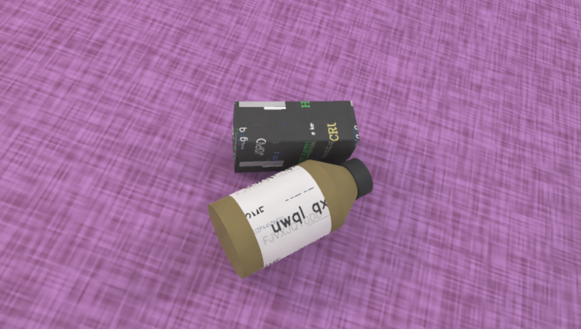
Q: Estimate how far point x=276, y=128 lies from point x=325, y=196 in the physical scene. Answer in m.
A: 0.063
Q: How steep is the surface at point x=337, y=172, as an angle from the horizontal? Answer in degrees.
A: 36
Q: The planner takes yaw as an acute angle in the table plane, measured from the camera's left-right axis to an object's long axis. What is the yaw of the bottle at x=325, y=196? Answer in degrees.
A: 29
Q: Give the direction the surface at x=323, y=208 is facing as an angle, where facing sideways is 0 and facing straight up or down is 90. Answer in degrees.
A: 58
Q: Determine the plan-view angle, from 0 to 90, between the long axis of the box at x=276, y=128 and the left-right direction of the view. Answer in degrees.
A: 6
